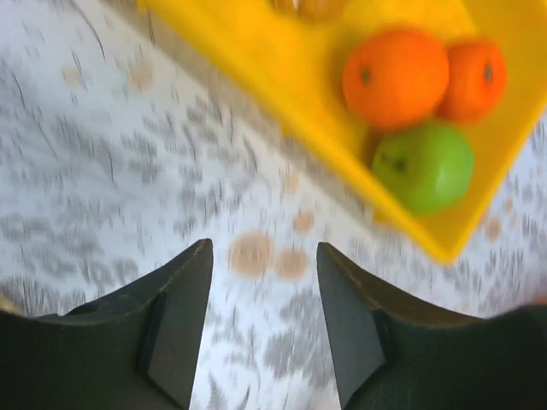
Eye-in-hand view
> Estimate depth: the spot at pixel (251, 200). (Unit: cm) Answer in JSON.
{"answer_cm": 27.2}
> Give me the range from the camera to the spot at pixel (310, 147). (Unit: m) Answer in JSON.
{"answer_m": 0.284}
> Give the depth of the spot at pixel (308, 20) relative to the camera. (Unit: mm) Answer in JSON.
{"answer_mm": 260}
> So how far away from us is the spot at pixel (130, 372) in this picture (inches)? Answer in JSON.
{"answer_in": 2.5}
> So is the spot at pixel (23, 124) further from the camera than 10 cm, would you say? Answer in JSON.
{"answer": true}
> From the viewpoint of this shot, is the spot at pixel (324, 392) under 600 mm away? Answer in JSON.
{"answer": true}
